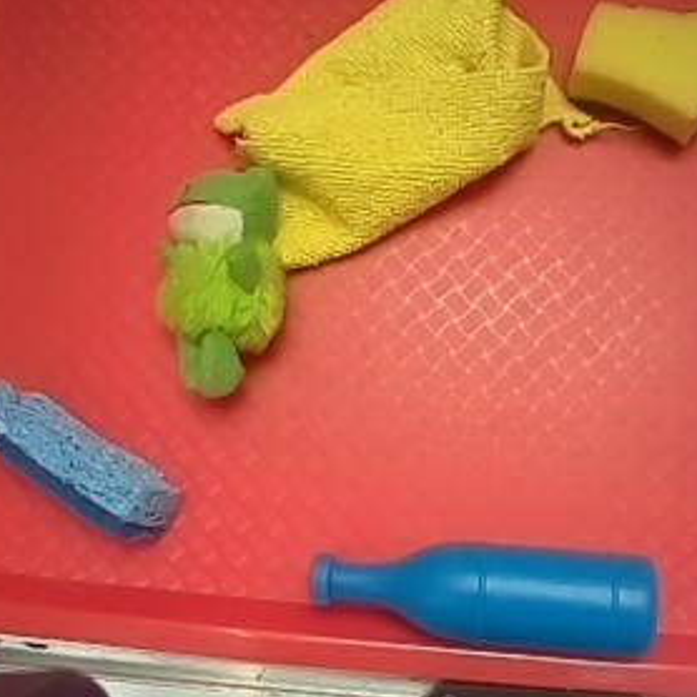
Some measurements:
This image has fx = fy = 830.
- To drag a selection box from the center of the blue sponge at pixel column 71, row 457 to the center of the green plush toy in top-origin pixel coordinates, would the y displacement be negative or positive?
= negative
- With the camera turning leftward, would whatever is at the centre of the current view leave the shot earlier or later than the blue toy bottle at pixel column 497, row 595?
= later
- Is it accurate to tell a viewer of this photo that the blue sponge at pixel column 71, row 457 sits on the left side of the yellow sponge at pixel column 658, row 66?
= yes
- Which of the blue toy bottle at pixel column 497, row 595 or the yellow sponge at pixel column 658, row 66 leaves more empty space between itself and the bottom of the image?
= the yellow sponge
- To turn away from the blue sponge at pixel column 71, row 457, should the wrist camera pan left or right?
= right
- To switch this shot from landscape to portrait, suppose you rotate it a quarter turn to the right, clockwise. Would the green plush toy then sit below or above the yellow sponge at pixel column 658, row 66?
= above
